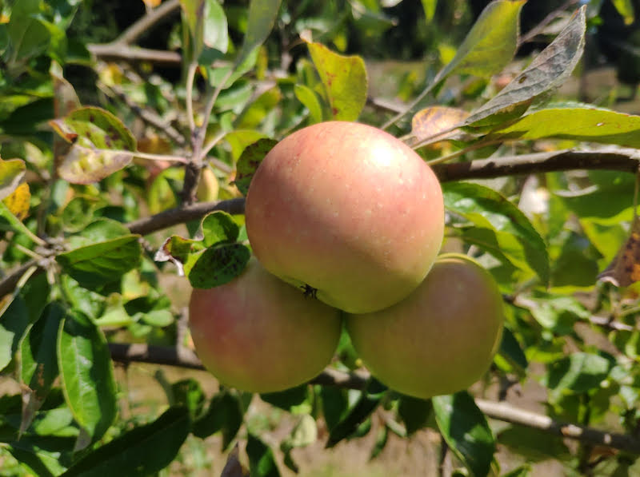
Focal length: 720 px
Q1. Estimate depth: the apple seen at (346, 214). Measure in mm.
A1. 271

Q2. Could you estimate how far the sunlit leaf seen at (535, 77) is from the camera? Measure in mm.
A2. 276

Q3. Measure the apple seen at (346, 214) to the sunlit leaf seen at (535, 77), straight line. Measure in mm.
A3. 91

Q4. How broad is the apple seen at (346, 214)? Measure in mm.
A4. 77

